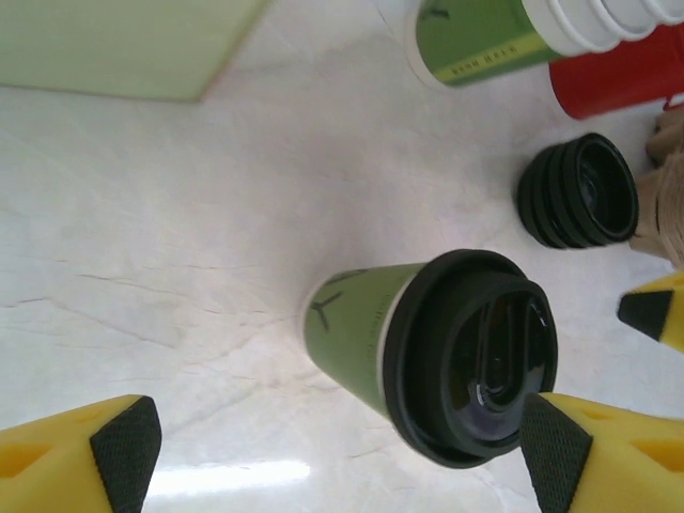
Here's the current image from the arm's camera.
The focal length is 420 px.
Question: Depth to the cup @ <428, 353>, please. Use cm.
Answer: Approximately 15.0 cm

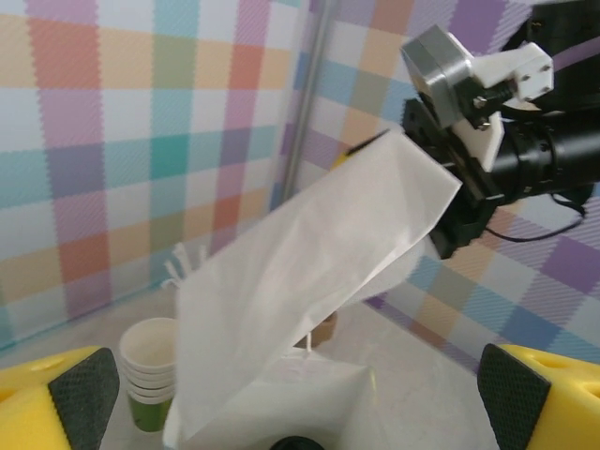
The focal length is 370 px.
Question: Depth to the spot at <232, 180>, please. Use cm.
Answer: Approximately 90.7 cm

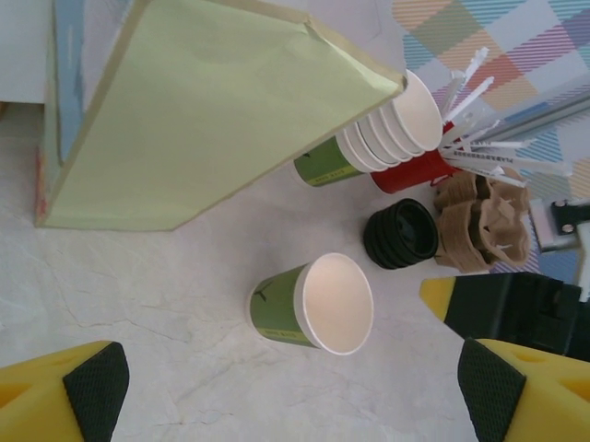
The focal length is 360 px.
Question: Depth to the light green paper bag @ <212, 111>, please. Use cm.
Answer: Approximately 14.9 cm

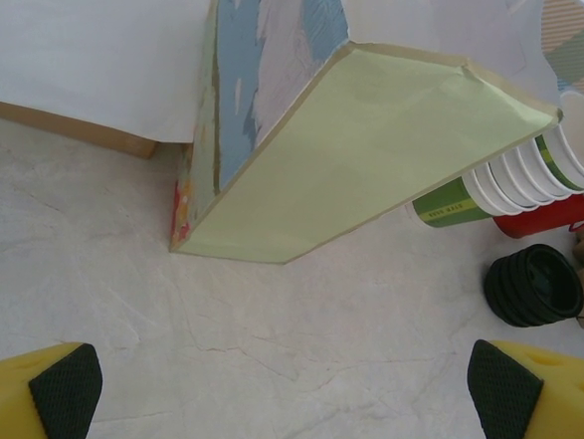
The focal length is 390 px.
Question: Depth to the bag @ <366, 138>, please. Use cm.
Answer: Approximately 17.0 cm

